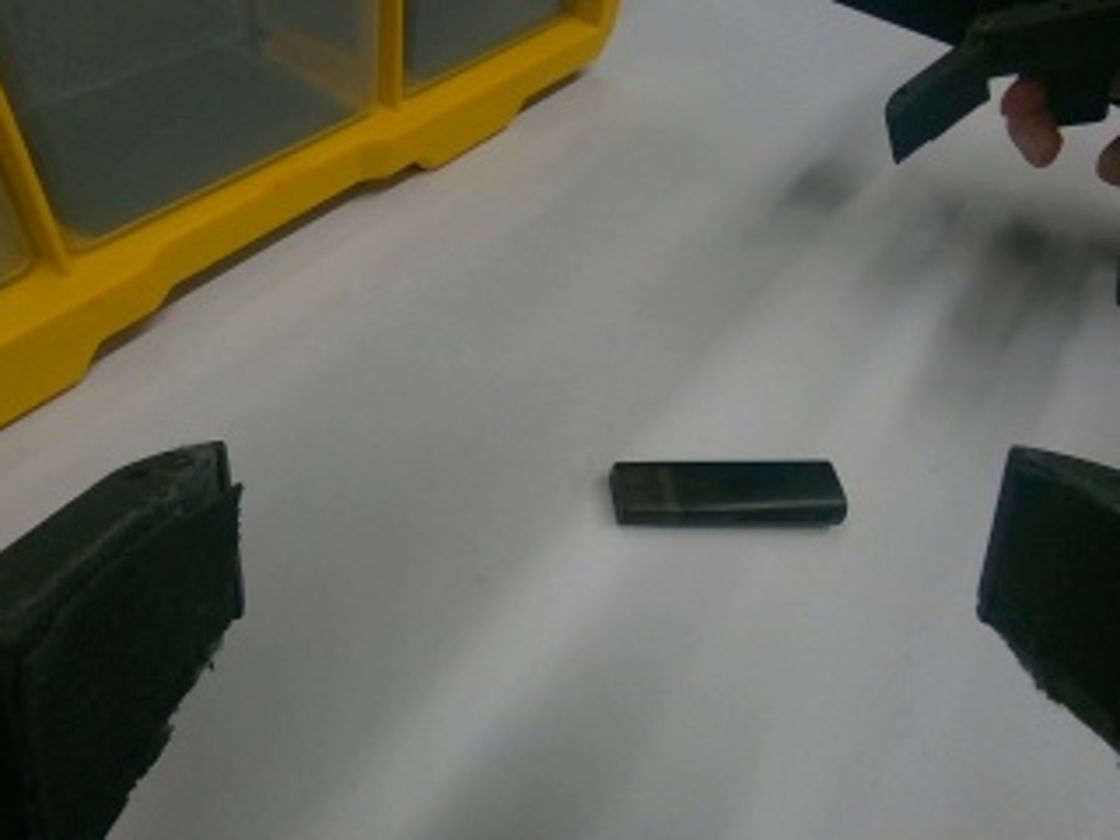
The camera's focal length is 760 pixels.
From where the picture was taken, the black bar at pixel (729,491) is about 8 in away.
